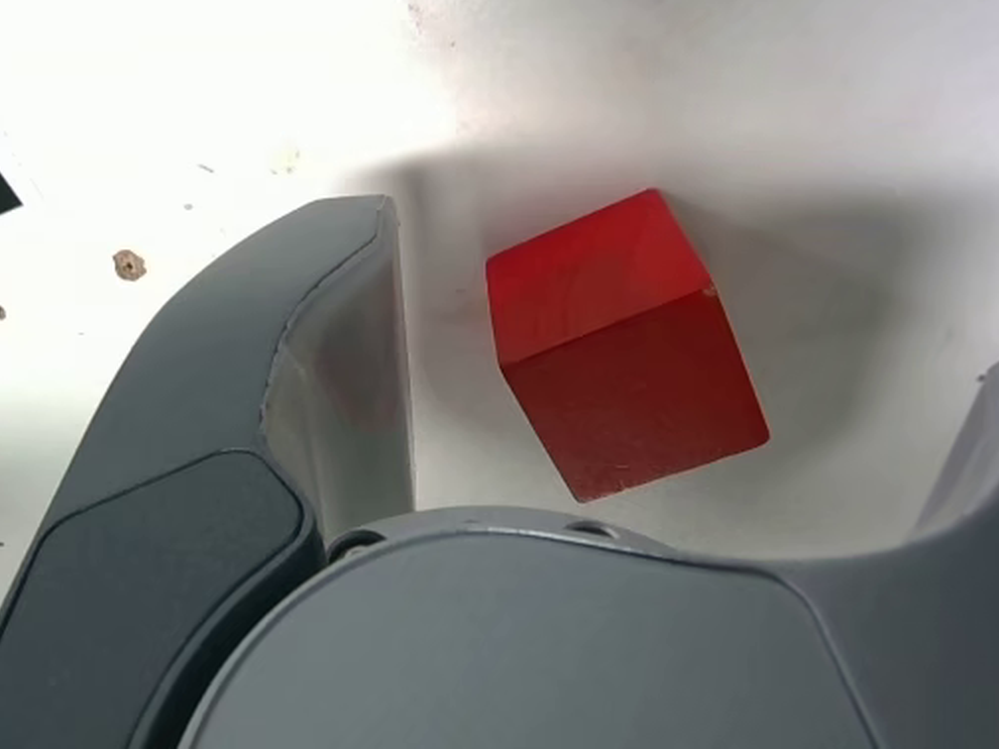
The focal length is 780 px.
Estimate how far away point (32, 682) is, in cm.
6.1
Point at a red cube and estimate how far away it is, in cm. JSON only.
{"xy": [621, 343], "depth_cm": 13.6}
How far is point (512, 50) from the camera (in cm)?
14.9
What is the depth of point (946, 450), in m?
0.194
